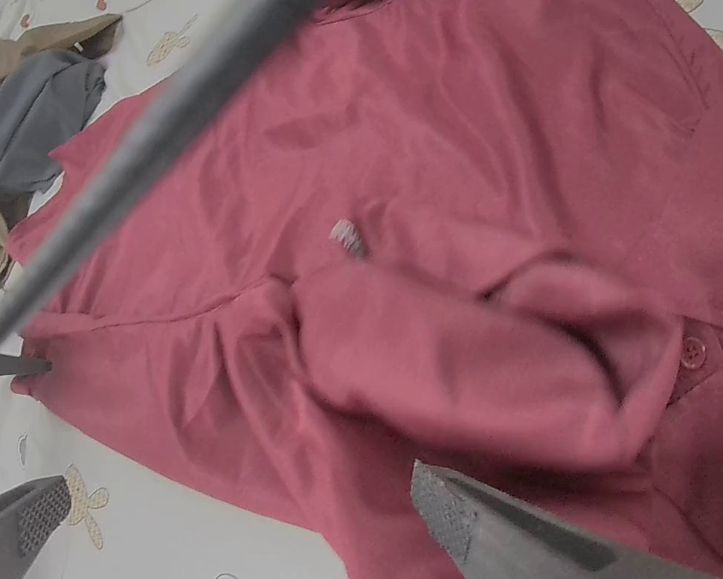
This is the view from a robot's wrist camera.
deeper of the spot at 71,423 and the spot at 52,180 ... The spot at 52,180.
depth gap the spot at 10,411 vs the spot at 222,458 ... 136 millimetres.
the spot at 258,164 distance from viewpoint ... 245 millimetres.
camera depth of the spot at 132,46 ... 426 millimetres.
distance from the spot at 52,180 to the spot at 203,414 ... 480 millimetres.
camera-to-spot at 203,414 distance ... 207 millimetres.
